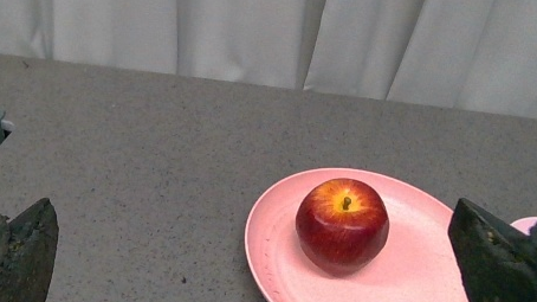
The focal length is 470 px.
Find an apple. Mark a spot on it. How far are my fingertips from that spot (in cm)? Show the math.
Where the fingertips would meet: pixel (253, 213), depth ~ 10.2 cm
Apple: pixel (341, 218), depth ~ 40.1 cm
Forward = object depth - fingertip depth = 40.1 - 10.2 = 29.9 cm
Right of the fingertips ~ 10.5 cm
Down from the fingertips ~ 5.8 cm
Straight-line distance = sqrt(forward**2 + right**2 + down**2) = sqrt(29.9**2 + 10.5**2 + 5.8**2) = 32.2 cm
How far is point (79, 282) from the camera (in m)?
0.422
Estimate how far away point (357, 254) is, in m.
0.397
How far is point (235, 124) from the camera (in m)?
0.649
